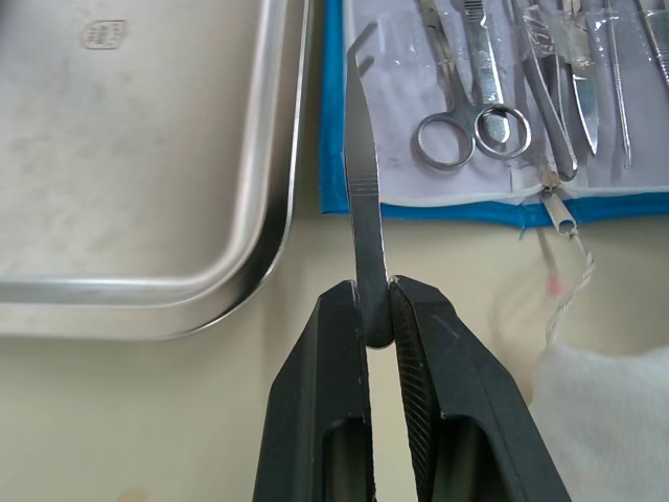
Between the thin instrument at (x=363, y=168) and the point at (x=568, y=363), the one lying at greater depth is the point at (x=568, y=363).
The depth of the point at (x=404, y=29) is 8 inches.
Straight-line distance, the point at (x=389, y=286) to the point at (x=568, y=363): 4 inches.
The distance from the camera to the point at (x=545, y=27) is 8 inches.
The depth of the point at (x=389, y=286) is 4 inches.
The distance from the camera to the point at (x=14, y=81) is 9 inches.
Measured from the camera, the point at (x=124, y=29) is 9 inches away.
